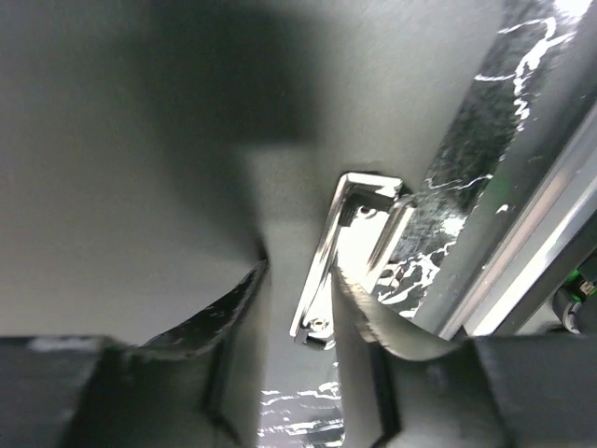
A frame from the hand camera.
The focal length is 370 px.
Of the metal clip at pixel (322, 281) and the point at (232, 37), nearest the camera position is the point at (232, 37).
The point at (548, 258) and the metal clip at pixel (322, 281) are 106 millimeters apart.
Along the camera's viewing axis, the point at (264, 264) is 141 millimeters out.
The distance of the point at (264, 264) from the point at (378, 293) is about 62 millimeters.
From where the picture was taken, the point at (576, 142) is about 135 millimeters away.
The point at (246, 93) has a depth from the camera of 103 millimeters.
